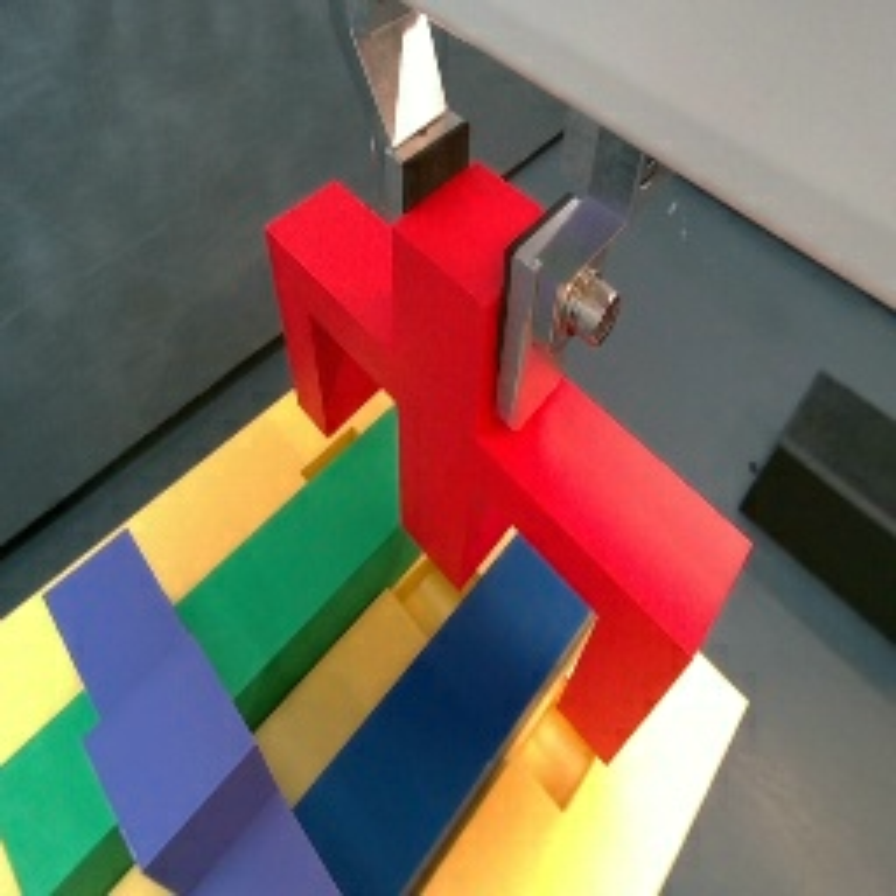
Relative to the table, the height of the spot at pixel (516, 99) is 3.8 centimetres.
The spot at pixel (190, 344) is 2.5 centimetres above the table.
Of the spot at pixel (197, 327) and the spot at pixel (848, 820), the spot at pixel (197, 327) is higher.
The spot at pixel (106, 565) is 9.8 centimetres above the table.
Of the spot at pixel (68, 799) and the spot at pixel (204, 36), the spot at pixel (68, 799) is lower.
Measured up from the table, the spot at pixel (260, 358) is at 0.0 centimetres.
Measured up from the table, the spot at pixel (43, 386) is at 4.1 centimetres.
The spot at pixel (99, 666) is 9.7 centimetres above the table.
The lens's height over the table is 26.9 centimetres.
